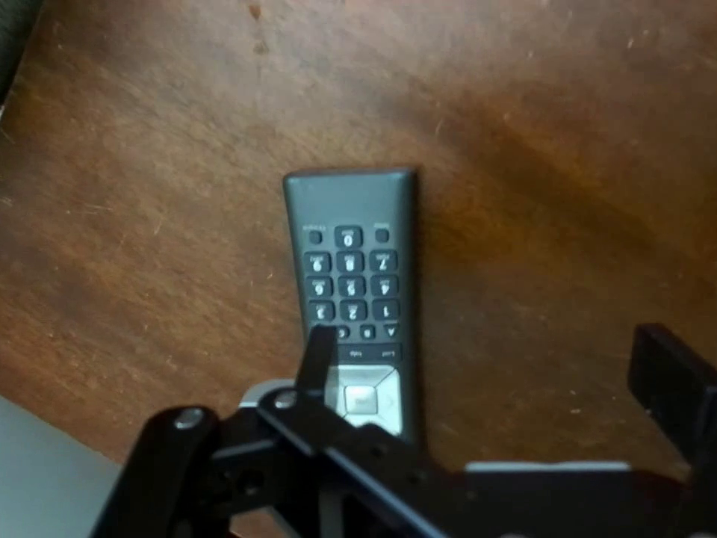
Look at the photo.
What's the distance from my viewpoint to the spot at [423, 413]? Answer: 25.0 centimeters
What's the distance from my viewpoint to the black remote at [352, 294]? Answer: 22.1 centimeters
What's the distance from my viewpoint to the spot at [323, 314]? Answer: 22.5 centimeters
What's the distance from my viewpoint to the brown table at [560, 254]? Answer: 22.4 centimeters
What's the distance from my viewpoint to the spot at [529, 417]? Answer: 24.7 centimeters
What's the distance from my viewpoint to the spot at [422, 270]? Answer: 23.4 centimeters
